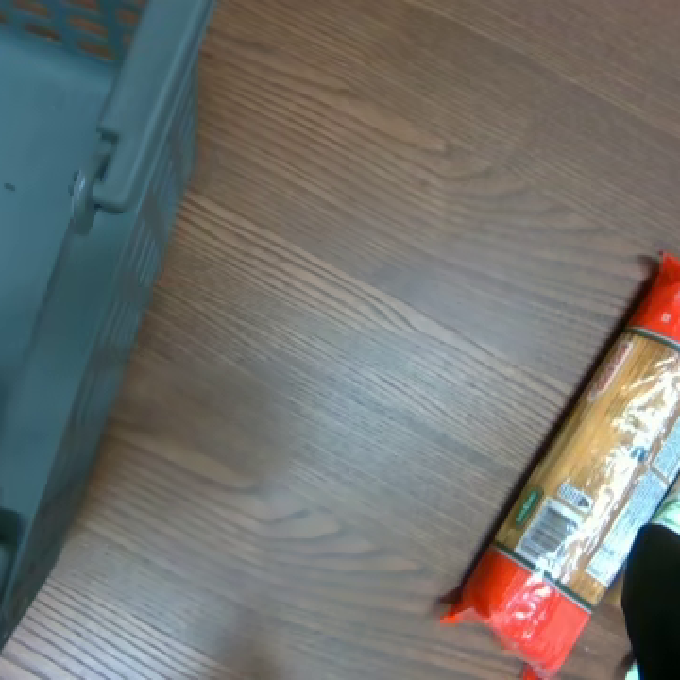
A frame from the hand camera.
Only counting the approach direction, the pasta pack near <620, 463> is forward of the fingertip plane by 260 mm.
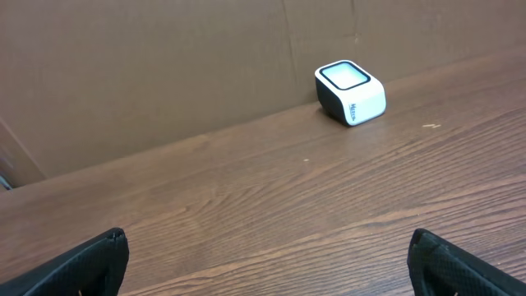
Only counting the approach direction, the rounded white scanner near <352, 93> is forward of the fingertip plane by 399 mm.
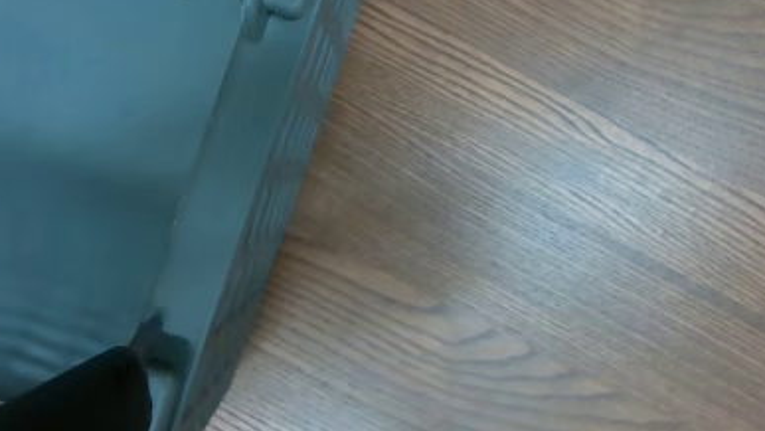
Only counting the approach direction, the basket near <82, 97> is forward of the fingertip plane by 312 mm.
